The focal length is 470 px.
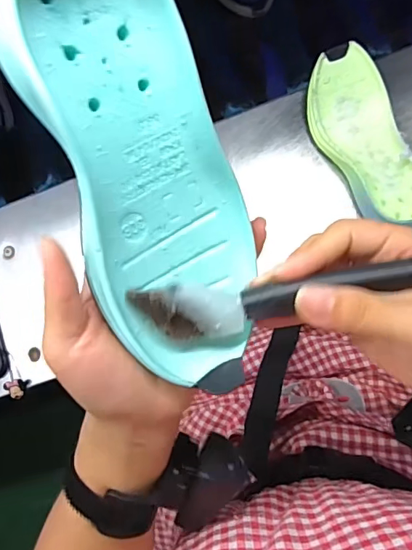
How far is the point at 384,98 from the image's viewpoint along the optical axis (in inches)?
21.36

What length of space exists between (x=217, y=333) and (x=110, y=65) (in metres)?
0.13

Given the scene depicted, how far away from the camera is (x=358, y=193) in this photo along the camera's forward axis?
0.54 meters

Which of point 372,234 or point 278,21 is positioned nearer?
point 372,234

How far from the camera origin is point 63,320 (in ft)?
0.69

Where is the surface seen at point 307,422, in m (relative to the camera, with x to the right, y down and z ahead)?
(0.097, 0.142, 0.459)

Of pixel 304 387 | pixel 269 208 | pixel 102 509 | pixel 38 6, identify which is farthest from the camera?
pixel 269 208

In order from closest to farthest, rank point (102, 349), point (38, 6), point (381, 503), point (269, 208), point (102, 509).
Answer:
1. point (38, 6)
2. point (102, 349)
3. point (102, 509)
4. point (381, 503)
5. point (269, 208)

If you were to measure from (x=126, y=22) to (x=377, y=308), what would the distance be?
0.16 metres

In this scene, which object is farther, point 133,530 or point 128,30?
point 133,530

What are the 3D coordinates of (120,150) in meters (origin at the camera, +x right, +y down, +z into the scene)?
(-0.038, -0.055, 0.206)

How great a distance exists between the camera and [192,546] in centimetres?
30.2

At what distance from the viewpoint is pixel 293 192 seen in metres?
0.59

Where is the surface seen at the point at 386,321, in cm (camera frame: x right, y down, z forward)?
(7.6, 2.0, 20.3)

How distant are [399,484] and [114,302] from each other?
1.026 feet

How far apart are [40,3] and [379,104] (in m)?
0.46

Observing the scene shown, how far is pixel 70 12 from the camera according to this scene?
0.18 meters

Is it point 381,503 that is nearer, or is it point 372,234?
point 372,234

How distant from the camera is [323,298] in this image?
0.685 feet

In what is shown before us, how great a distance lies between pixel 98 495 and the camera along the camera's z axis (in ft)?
0.86

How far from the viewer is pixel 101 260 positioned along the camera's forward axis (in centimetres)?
20.7

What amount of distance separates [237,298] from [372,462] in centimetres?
25.9

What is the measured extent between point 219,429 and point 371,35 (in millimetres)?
559
